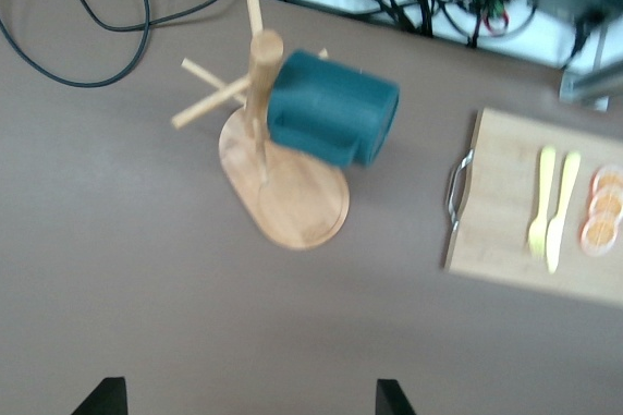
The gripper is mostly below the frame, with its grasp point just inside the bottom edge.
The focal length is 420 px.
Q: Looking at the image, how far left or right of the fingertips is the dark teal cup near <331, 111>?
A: Right: 5.3 cm.
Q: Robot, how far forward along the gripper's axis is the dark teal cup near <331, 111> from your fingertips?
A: Roughly 18.5 cm.
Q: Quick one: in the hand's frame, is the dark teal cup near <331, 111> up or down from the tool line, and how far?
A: Up: 15.2 cm.
